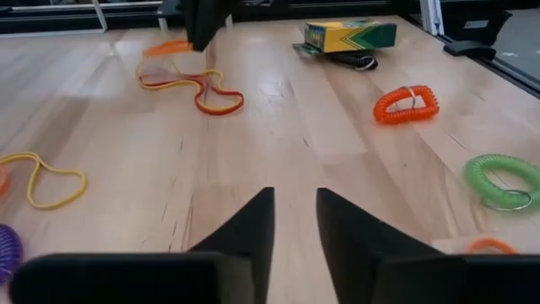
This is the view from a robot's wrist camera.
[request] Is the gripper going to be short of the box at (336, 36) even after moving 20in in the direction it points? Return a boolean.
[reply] false
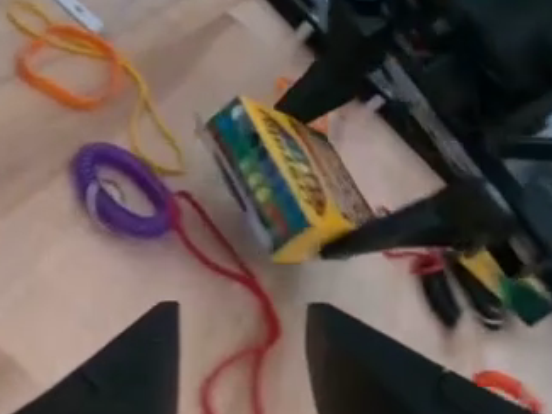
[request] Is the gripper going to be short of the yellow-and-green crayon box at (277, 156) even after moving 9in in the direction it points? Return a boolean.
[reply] false
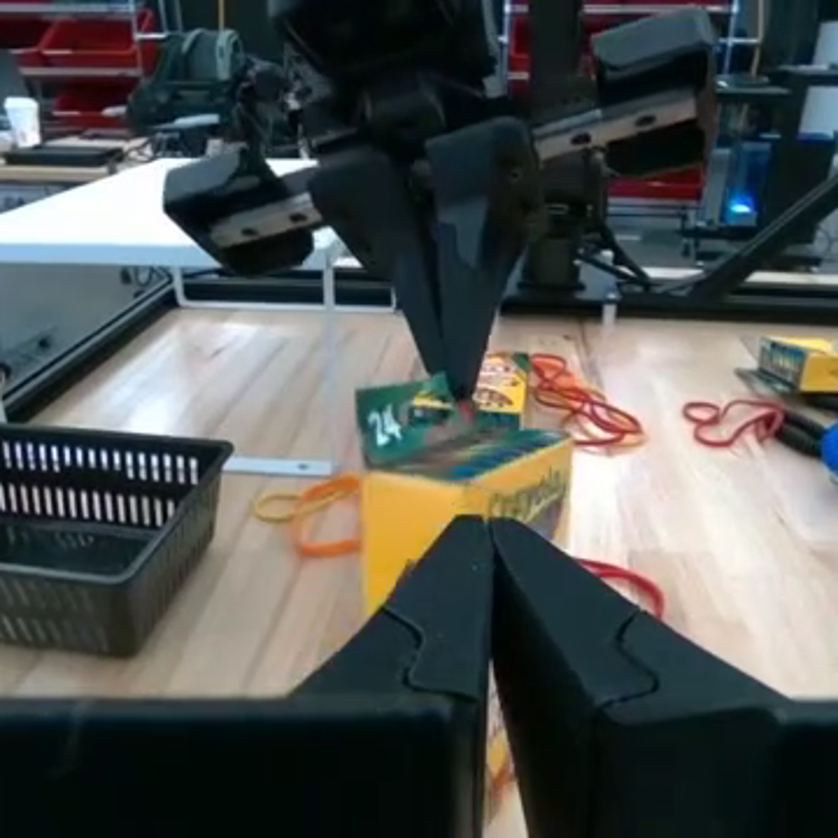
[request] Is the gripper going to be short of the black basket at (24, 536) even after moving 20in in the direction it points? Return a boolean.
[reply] false
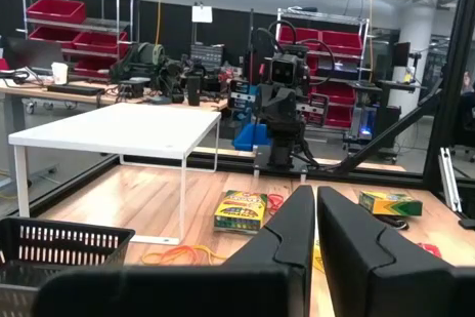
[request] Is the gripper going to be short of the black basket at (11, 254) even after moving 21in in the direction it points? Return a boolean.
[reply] false
